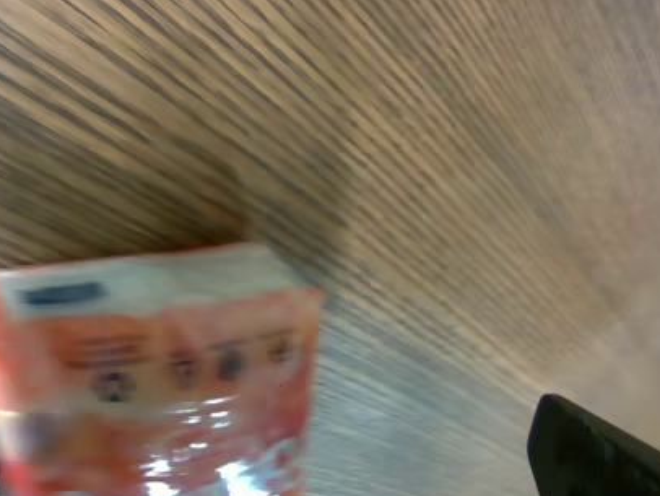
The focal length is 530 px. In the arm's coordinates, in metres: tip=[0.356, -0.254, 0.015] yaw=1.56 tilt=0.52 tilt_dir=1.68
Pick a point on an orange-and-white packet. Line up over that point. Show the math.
Orange-and-white packet: at (153, 392)
Spot straight below the gripper: (202, 349)
Error right in the image ≈ -0.020 m
Error up in the image ≈ 0.017 m (as if seen from straight overhead; perspective puts the point's pixel below the landing spot)
Image right, in the arm's axes = (cos(yaw), sin(yaw)) = (cos(1.56), sin(1.56)) = (0.011, 1.000)
Image up, in the arm's axes = (-sin(yaw), cos(yaw)) = (-1.000, 0.011)
Move = error right × image right + error up × image up = -0.020 × (0.011, 1.000) + 0.017 × (-1.000, 0.011) = (-0.017, -0.020) m
New position = tip + move = (0.356, -0.254) + (-0.017, -0.020) = (0.339, -0.274) m
Length of the move = √((-0.017)² + (-0.020)²) = 0.026 m
Lined up already (within 0.02 m)? 0.026 ≥ 0.02, so no
